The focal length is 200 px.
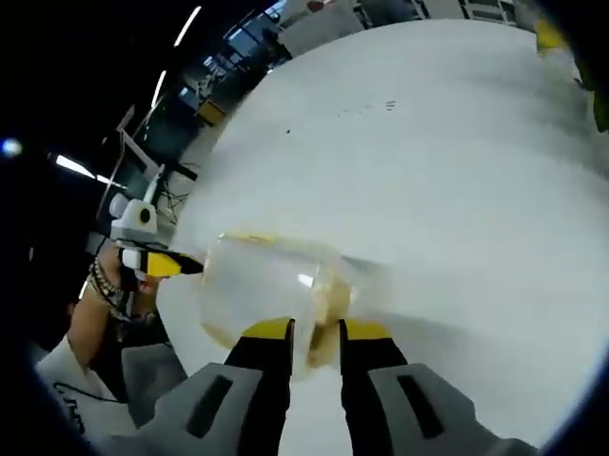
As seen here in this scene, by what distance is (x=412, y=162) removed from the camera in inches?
7.76

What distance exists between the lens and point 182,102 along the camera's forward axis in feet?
11.682

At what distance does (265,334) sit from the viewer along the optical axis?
0.085 meters

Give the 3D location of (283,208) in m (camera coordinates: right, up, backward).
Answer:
(-0.043, 0.033, -0.291)

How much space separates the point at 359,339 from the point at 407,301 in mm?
97

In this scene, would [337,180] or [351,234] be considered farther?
[337,180]

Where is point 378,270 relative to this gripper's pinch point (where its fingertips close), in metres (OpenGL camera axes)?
(0.051, 0.018, -0.054)

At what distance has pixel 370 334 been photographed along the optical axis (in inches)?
3.33

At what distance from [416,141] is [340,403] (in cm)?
30.3

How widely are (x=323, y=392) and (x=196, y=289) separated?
1.111ft

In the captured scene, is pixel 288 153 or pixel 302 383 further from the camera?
pixel 288 153

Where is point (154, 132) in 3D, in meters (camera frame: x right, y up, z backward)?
(-4.182, 2.621, -3.627)

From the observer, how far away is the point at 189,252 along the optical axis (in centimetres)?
45.7

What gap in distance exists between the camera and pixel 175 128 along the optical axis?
12.790 ft

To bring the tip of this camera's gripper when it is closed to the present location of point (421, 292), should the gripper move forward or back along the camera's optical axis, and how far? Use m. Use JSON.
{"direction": "forward", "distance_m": 0.024}

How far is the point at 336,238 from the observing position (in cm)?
22.1

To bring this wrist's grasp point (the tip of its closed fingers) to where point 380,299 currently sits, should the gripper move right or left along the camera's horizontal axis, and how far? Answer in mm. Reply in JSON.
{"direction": "right", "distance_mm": 51}

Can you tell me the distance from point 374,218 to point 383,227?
0.046 feet

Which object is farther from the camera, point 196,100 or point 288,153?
point 196,100

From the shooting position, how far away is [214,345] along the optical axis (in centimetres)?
27.7

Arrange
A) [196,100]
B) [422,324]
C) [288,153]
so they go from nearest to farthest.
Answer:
[422,324] < [288,153] < [196,100]

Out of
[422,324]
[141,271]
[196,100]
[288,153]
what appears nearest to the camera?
[422,324]

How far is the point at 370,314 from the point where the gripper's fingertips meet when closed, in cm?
6.3

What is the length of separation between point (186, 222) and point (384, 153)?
23.33 inches

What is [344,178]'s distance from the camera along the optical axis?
245mm

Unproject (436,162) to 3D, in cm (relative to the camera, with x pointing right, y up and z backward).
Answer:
(13.4, 7.4, -17.9)

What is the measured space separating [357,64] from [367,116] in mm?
239
